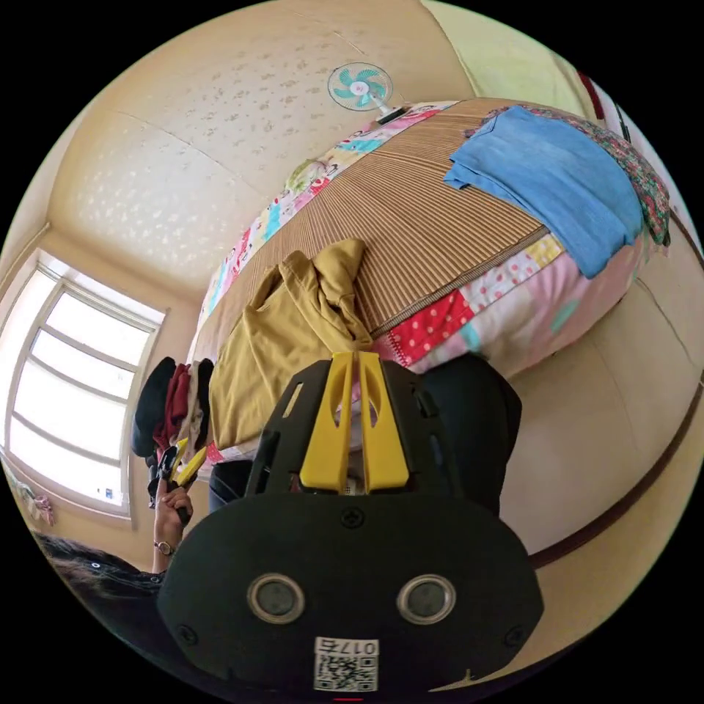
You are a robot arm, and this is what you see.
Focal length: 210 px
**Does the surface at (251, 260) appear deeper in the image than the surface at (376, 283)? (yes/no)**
yes

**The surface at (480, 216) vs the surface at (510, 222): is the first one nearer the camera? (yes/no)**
no

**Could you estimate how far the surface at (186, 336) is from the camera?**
55.1 in

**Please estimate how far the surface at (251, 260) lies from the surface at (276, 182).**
29.4 in

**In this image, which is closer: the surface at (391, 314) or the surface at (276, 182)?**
the surface at (391, 314)

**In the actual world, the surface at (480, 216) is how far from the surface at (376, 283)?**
7.2 in

